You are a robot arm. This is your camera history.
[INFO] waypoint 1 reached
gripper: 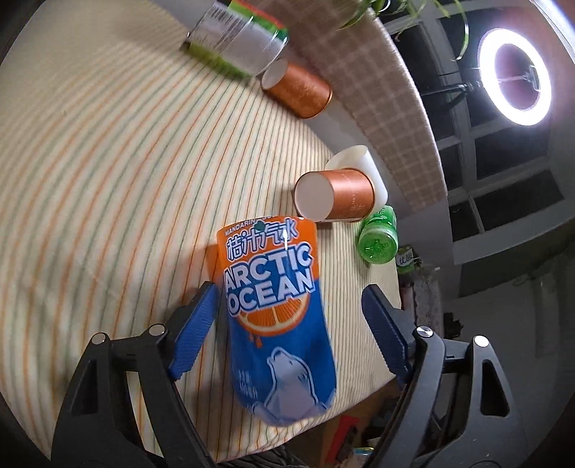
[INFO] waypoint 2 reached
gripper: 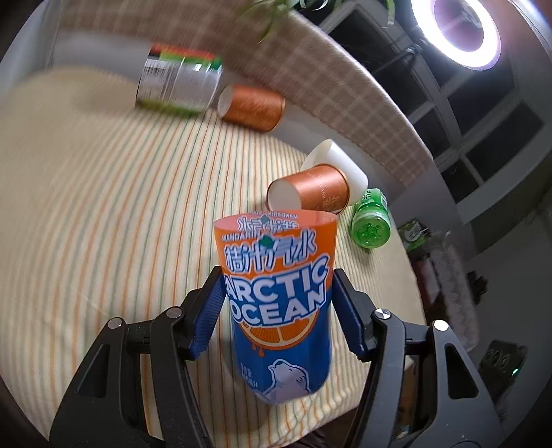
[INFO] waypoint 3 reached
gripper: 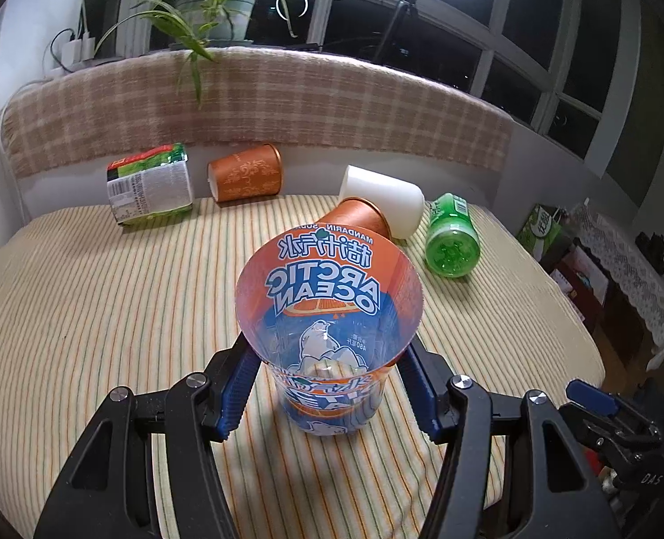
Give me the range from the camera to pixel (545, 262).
634 mm

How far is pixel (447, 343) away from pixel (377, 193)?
171 mm

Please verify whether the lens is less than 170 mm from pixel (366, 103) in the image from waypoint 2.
no

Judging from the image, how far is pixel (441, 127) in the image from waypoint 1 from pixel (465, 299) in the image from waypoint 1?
1691 mm

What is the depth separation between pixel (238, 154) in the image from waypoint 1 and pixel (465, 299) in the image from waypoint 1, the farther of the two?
1441 mm

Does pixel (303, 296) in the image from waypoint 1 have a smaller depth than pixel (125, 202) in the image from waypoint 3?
yes

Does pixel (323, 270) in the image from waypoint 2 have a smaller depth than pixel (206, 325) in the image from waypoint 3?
yes

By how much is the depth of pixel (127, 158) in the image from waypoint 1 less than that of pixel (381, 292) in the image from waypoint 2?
194 mm

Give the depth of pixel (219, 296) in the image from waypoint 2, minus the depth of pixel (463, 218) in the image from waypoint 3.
-187 mm

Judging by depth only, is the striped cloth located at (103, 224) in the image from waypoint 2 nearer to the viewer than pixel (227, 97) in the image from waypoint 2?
yes

